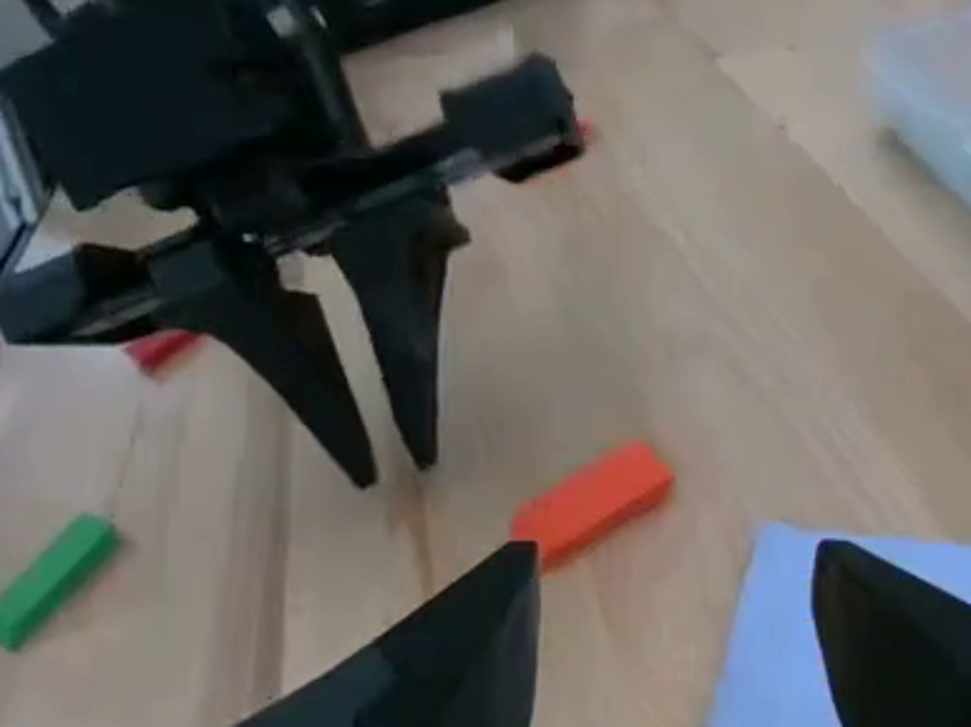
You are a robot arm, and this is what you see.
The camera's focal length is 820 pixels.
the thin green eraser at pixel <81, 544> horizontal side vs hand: Left
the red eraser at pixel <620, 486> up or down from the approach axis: Down
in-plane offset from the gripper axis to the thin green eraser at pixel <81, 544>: Left: 0.191m, then down: 0.080m
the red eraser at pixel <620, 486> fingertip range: 0.133m
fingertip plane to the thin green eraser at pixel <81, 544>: 0.154m
